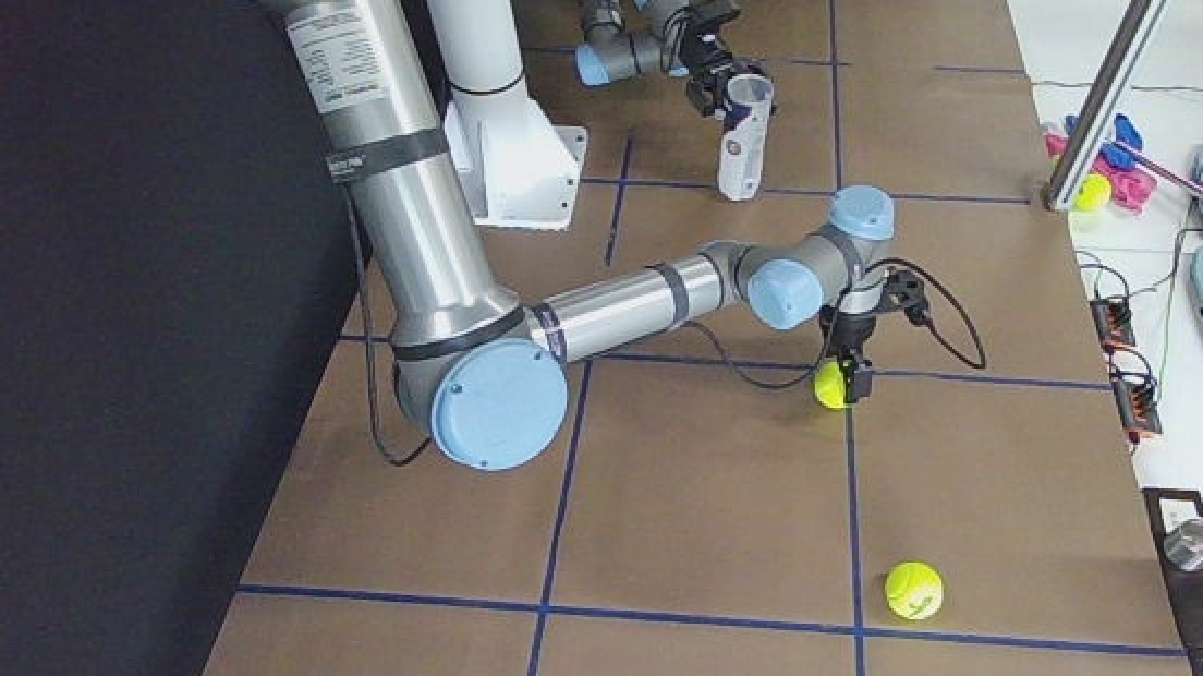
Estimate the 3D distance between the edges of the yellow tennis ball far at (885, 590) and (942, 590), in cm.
6.7
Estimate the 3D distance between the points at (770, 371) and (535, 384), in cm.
61.2
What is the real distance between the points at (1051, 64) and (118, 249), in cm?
186.8
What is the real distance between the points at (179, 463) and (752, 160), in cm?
96.1
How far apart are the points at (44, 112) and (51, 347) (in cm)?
22.6
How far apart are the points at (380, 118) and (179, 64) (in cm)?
53.9
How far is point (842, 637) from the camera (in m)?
1.004
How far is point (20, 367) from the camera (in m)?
0.768
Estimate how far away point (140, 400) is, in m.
0.951
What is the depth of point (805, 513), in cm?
110.2
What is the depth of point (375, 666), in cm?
98.4
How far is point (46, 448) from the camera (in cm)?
81.1
